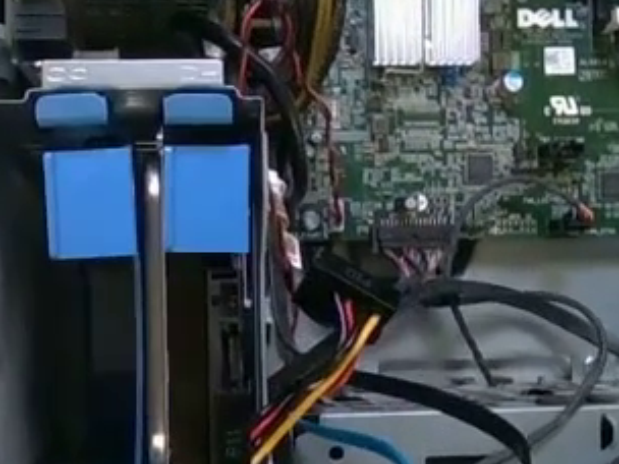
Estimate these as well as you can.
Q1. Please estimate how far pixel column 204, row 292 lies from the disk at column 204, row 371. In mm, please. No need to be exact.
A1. Straight line: 20 millimetres.

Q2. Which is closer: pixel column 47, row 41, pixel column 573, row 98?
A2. The nearer one is pixel column 47, row 41.

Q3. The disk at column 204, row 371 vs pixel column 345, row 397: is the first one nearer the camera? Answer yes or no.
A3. yes

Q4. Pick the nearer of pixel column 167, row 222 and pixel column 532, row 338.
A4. I'd say pixel column 167, row 222.

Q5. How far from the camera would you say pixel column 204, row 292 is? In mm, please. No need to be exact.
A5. Somewhere near 201 millimetres.

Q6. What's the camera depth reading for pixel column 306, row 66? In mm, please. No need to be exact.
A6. Roughly 288 millimetres from the viewpoint.

